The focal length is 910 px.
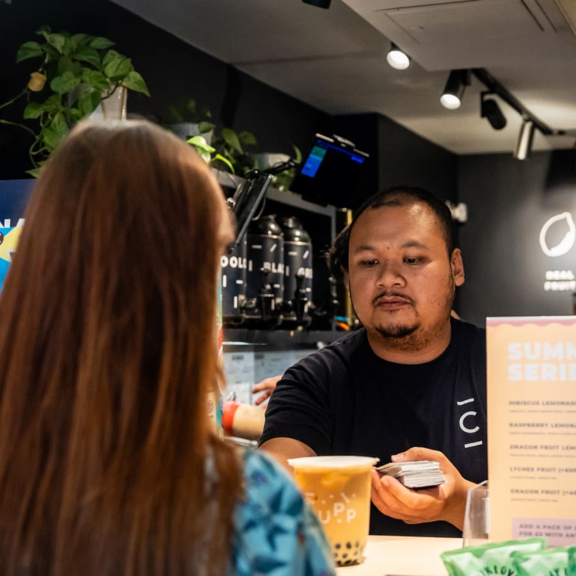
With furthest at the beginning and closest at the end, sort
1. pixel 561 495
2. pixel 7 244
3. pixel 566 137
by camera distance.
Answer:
pixel 566 137 > pixel 7 244 > pixel 561 495

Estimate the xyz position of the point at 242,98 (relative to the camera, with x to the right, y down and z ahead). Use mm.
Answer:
(-260, -1079, 5164)

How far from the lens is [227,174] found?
11.8 feet

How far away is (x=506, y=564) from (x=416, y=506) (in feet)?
1.16

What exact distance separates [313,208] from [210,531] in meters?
3.78

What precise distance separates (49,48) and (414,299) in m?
1.56

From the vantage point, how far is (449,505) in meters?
1.64

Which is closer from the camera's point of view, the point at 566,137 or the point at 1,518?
the point at 1,518

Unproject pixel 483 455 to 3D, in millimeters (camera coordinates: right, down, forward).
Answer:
(455, 392, 2115)

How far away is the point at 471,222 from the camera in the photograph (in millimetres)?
8219

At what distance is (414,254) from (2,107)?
5.84ft

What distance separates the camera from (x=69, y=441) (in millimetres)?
833

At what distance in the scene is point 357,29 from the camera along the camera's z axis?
4.51 m

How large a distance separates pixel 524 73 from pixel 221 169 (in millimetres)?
2616

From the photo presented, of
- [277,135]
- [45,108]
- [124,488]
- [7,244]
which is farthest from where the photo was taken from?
[277,135]

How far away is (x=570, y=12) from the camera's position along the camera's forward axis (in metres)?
3.37

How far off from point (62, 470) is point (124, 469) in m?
0.06

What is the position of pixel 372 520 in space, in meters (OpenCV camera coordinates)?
(0.19, 0.53, 2.08)

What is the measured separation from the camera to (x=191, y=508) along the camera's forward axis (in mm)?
821

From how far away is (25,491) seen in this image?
0.83 metres

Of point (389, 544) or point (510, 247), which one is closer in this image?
point (389, 544)

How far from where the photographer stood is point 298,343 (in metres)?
4.45

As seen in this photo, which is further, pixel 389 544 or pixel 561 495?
pixel 389 544
